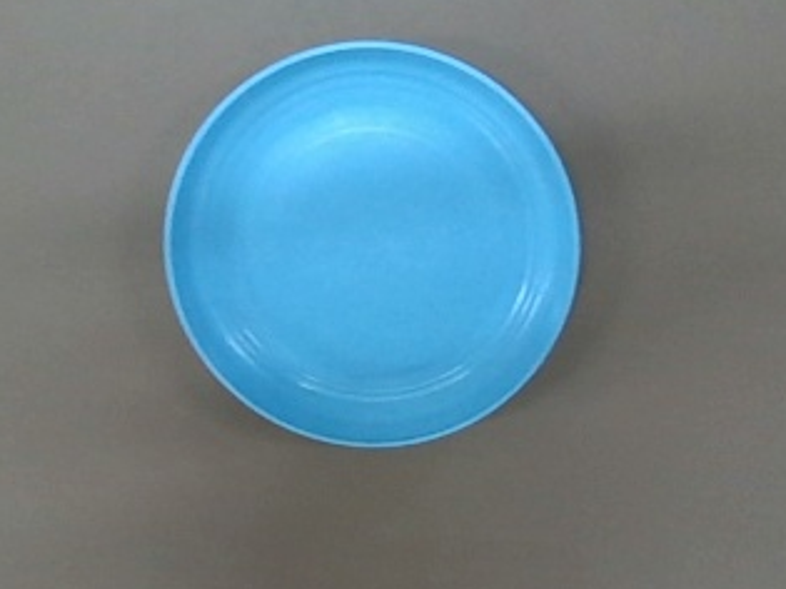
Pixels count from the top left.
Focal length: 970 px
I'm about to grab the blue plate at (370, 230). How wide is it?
roughly 19.7 centimeters

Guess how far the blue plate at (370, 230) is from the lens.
roughly 47.5 centimeters

